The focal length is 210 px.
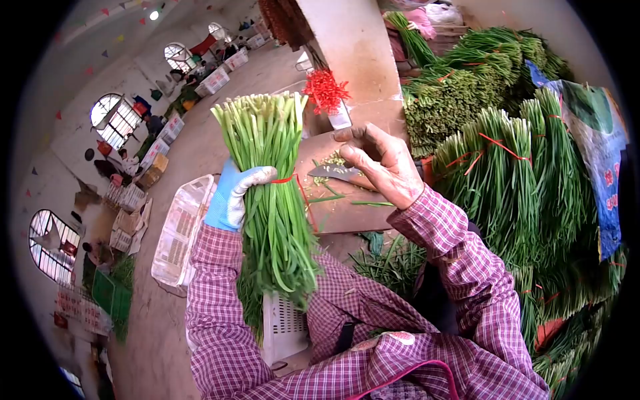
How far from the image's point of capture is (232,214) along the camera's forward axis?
0.919ft

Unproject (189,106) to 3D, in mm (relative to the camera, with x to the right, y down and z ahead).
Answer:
(-2858, -1927, 3422)

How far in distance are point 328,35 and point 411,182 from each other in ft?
2.15

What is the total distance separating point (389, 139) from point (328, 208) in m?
0.41

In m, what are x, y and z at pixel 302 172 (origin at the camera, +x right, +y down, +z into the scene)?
(-0.070, -0.085, 0.745)

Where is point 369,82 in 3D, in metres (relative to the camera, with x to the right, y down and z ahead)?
(0.191, -0.459, 0.724)

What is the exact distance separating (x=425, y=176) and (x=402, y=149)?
82.4cm

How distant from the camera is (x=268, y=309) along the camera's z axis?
544mm

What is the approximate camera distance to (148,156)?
2.55 metres

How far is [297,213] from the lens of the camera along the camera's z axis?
340 mm

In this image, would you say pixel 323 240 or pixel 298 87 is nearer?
pixel 323 240

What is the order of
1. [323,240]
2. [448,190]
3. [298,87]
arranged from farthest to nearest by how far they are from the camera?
[298,87] → [323,240] → [448,190]

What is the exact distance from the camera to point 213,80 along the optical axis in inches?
118.06

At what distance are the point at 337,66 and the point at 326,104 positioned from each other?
16.7 centimetres

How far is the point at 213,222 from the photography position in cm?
26.6

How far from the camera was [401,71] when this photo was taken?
120.0cm

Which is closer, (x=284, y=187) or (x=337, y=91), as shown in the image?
(x=284, y=187)

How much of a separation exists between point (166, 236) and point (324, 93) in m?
1.24

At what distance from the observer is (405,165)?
0.726 ft

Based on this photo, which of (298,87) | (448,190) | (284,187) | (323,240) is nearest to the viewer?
(284,187)

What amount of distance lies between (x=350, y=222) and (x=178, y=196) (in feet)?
4.15

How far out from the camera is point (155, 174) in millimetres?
2397

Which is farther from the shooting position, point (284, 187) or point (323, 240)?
point (323, 240)
